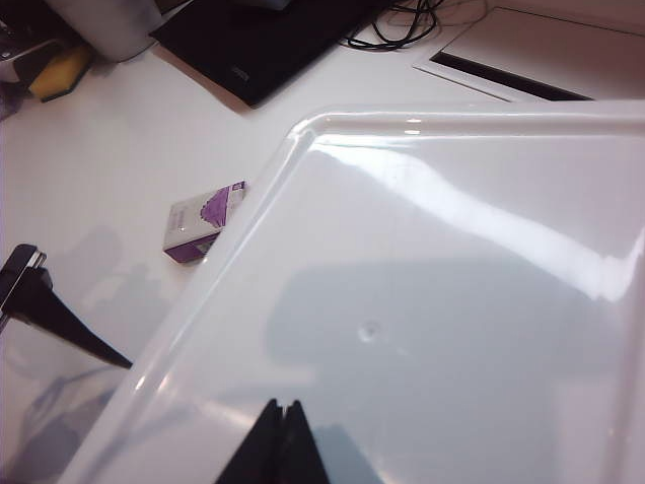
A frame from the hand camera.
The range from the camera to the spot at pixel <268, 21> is 586 mm.
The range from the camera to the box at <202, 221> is 388 mm.
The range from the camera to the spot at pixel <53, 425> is 353 mm.
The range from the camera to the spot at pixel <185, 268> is 403 mm.
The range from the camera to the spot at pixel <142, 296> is 402 mm.
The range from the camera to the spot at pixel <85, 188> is 553 mm.
